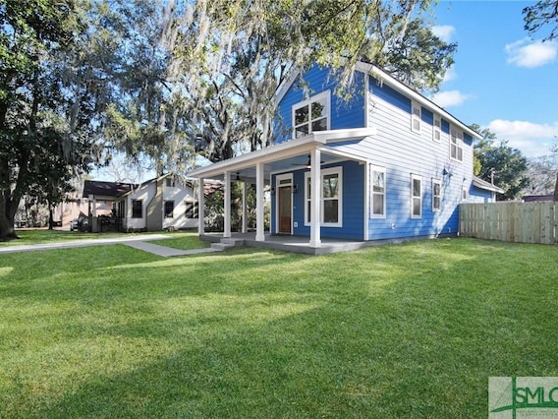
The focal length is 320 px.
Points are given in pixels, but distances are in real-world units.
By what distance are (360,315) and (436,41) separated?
20161 mm

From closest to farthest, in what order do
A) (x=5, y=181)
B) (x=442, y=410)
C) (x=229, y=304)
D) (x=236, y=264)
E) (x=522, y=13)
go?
(x=442, y=410)
(x=229, y=304)
(x=236, y=264)
(x=522, y=13)
(x=5, y=181)

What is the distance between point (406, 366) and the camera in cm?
252

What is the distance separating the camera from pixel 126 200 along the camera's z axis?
20007 mm

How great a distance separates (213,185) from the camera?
2302 centimetres

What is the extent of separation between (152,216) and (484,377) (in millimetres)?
20420

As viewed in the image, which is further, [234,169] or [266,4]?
[234,169]

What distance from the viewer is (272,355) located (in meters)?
2.69

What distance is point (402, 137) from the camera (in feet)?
33.5

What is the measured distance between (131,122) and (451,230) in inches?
551

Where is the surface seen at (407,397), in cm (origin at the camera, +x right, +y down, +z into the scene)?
(84, 124, 213)

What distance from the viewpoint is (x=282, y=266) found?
245 inches

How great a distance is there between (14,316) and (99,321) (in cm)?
114

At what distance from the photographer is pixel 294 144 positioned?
7517 mm

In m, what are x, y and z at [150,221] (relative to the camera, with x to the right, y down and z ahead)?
(-8.12, 0.78, 20.34)

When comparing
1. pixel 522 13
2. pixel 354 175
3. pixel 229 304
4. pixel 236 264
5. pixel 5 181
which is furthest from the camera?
pixel 5 181

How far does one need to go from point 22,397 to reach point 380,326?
2985 mm

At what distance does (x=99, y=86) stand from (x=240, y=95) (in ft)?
20.2

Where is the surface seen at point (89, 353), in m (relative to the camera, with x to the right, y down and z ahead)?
(-1.63, 1.24, 2.75)

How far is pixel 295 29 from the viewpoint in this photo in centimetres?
538

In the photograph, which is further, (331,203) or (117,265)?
(331,203)

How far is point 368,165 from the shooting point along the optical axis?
29.3ft

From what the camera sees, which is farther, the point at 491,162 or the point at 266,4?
the point at 491,162
